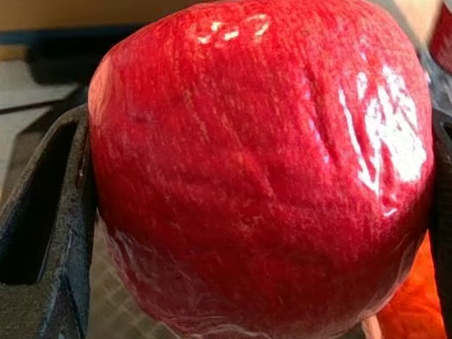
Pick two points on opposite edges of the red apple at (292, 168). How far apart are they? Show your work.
True size ≈ 5.9 cm
Edges: (98, 195), (434, 149)
Size in pixels = sqrt((434 - 98)^2 + (195 - 149)^2) = 339 px
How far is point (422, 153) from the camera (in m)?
0.091
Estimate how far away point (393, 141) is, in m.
0.087
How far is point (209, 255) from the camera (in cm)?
8.6
